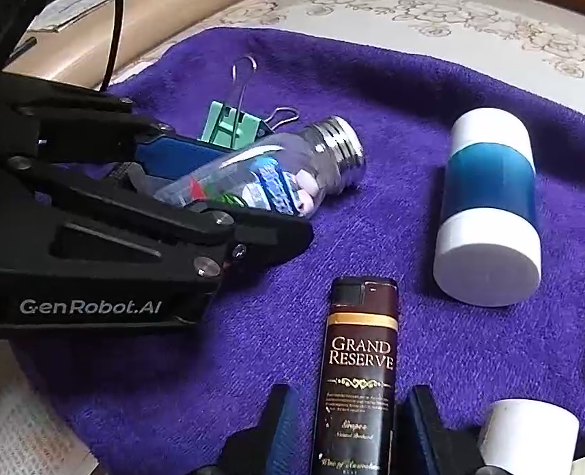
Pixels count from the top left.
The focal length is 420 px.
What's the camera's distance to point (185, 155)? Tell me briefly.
Roughly 17.3 centimetres from the viewpoint.
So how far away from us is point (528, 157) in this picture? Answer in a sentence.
It's roughly 13.7 centimetres from the lens.
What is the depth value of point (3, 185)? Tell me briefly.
Depth: 8.4 centimetres.
